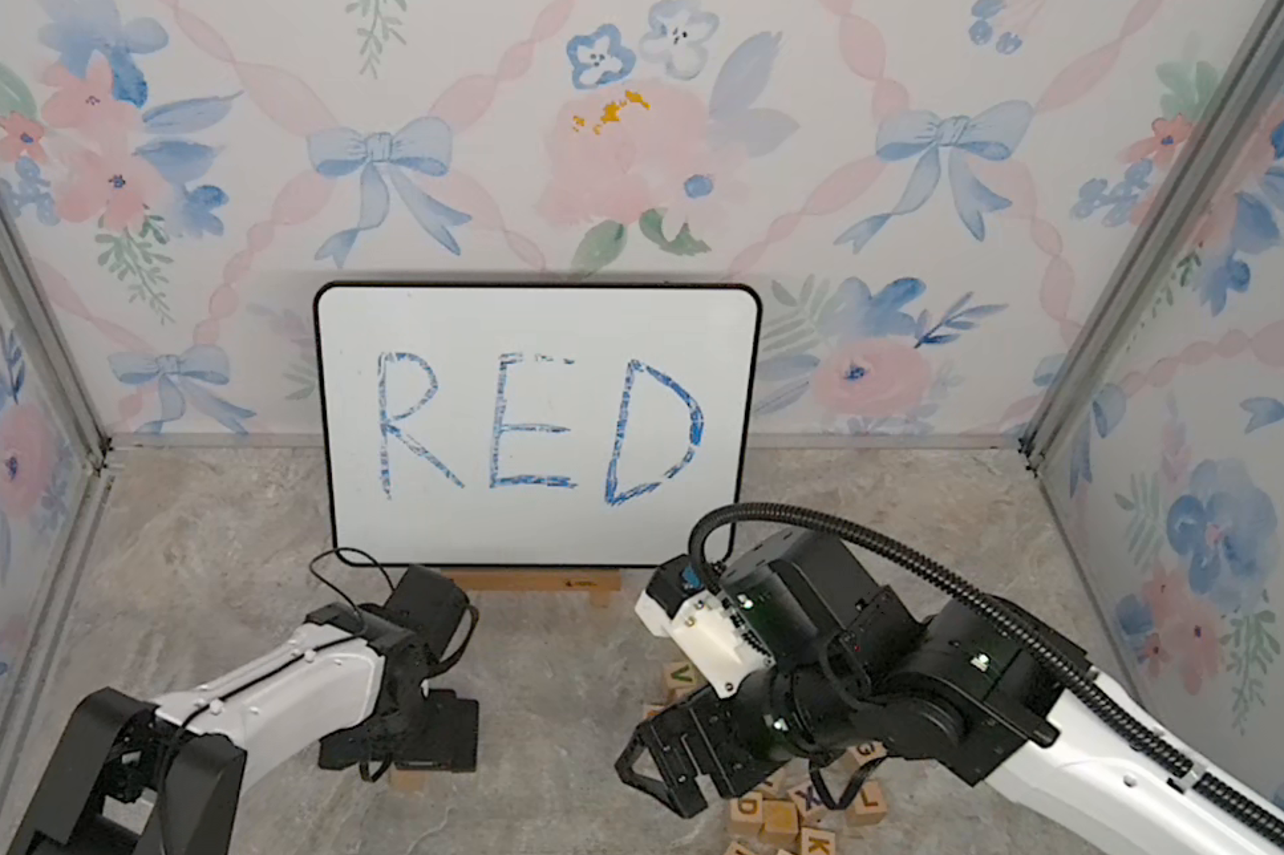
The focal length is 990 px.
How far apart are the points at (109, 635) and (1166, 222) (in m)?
1.172
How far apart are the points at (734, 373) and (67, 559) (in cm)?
79.4
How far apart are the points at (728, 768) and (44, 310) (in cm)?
90.8
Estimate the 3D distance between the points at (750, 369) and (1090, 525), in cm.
54.5
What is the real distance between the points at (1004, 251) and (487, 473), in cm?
60.6
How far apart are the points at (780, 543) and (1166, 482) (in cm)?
73.2
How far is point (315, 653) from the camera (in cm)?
62.9
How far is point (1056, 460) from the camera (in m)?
1.253
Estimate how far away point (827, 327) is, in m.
1.147
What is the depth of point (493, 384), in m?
0.960
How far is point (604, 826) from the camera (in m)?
0.926
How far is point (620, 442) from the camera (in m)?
0.987
